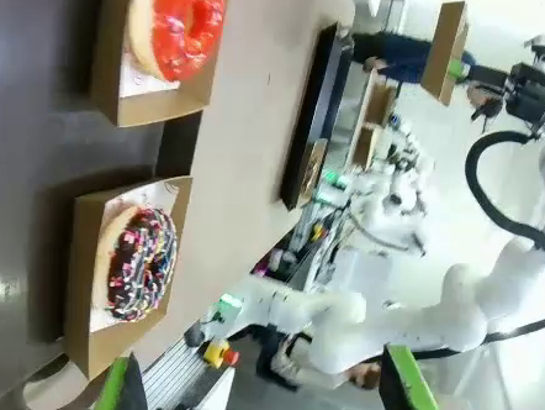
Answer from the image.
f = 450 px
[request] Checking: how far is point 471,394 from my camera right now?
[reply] approx. 3827 millimetres
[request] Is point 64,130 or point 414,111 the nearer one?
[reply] point 64,130
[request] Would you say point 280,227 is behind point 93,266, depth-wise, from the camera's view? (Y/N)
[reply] Y
